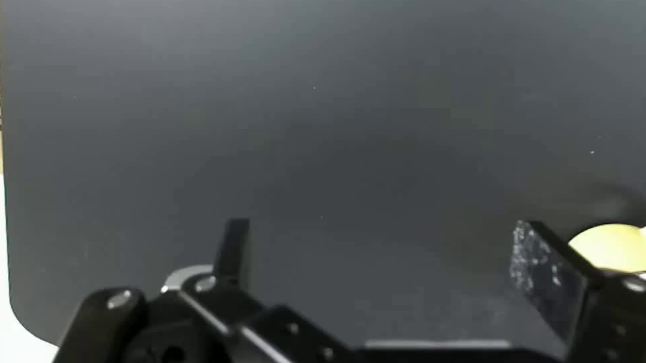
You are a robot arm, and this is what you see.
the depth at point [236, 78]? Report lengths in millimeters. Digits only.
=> 454
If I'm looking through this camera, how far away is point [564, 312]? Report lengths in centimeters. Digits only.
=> 13.5
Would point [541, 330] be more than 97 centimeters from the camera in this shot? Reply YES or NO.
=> NO
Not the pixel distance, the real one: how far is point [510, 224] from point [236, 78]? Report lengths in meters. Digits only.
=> 0.286
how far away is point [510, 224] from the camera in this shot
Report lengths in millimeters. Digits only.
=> 457
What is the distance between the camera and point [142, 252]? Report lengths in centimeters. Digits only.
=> 56.6
